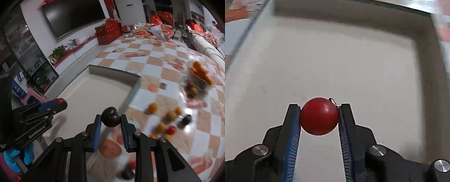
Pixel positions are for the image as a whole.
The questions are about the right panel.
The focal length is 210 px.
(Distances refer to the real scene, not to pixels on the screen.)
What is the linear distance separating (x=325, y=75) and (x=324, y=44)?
0.04m

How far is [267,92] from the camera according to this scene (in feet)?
0.65

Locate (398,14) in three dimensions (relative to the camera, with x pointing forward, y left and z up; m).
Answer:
(0.236, -0.075, 0.090)

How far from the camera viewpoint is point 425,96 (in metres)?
0.21

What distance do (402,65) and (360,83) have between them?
57 mm

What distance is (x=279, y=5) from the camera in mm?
247

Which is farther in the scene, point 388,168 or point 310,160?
point 310,160

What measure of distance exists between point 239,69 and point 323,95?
3.65 inches

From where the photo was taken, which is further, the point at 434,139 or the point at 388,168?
the point at 434,139

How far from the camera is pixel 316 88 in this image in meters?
0.21

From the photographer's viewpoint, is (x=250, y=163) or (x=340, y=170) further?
(x=340, y=170)

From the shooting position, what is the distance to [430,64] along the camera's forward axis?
21.7 cm

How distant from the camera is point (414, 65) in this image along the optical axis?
0.766ft

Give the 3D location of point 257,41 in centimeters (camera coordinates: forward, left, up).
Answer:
(22.9, 9.3, 5.6)

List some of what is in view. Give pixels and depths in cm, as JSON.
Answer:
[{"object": "smooth matt red fruit", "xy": [319, 121], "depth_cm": 11.3}]

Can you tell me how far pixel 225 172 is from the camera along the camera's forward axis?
72 millimetres

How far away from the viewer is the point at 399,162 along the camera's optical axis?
0.252 feet

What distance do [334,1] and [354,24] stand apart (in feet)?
0.13
